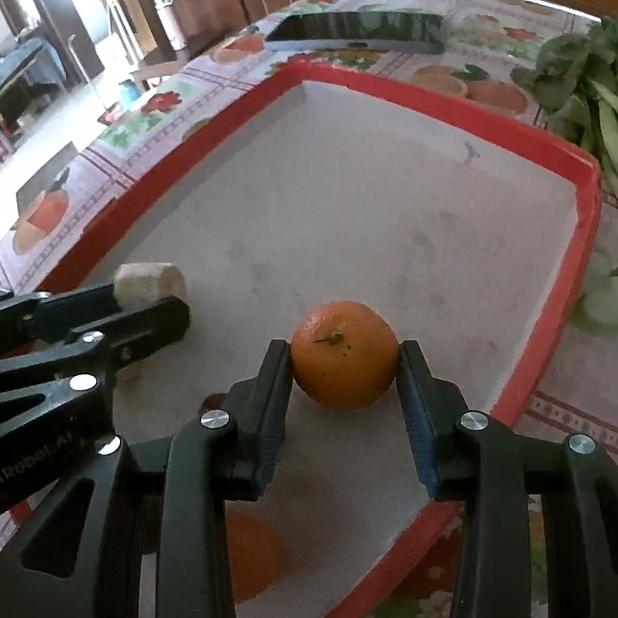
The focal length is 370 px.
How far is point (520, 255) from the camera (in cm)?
15.0
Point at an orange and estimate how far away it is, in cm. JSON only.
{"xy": [343, 347], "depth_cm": 10.5}
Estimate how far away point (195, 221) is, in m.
0.191
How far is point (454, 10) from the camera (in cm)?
31.6
